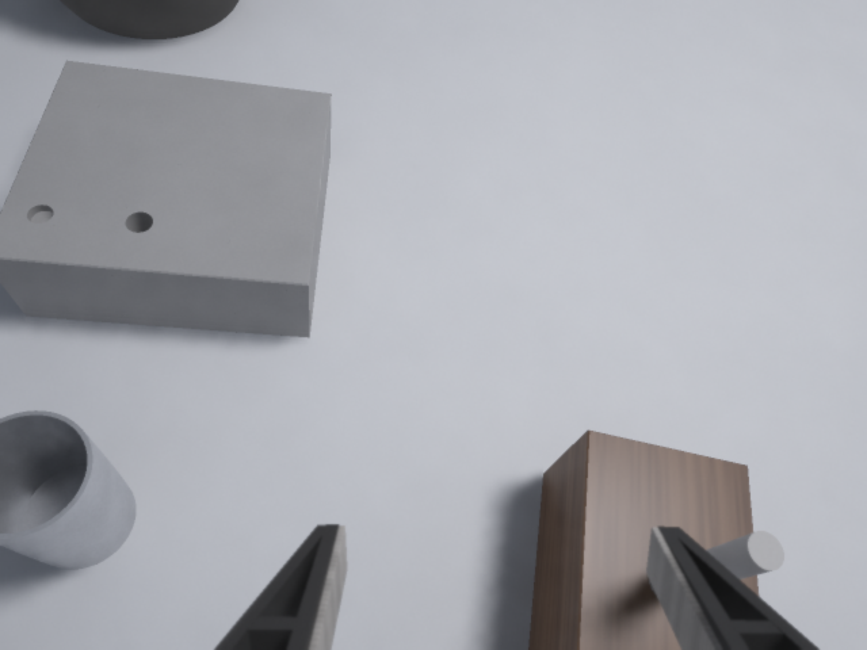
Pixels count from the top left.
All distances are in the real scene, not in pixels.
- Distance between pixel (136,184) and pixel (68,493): 10.9 centimeters
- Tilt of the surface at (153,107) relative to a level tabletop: 0°
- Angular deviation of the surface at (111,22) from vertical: 24°
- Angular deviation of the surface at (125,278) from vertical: 0°
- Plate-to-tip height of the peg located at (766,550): 4.9 centimeters
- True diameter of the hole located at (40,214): 0.8 centimeters
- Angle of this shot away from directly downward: 31°
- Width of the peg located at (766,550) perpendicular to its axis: 0.8 centimeters
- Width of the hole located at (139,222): 0.9 centimeters
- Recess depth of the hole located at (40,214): 0.3 centimeters
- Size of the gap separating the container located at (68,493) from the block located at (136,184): 5.7 centimeters
